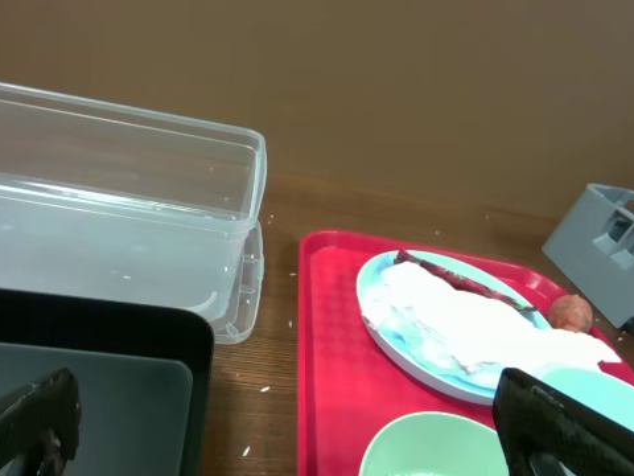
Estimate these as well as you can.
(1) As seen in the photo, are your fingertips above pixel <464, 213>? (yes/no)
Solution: No.
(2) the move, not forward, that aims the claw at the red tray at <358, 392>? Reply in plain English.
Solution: The planar move that aligns the end effector with the red tray at <358, 392> is 5.0 cm to the right and 16.4 cm down.
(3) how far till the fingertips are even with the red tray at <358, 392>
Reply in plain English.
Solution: Projected onto the approach axis, the distance from the fingertips to the red tray at <358, 392> comes to 16.0 cm.
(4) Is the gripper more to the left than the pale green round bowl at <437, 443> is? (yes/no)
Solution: yes
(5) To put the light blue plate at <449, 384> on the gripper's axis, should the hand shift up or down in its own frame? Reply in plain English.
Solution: In the end effector's frame, the vertical direction toward the light blue plate at <449, 384> is down.
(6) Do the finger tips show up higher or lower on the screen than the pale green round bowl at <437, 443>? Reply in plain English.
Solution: In the 2D image, the finger tips appear higher than the pale green round bowl at <437, 443>.
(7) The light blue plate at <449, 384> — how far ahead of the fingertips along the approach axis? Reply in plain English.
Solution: The forward offset of the light blue plate at <449, 384> from the gripper's fingertips along the gripper's axis is 16.5 cm.
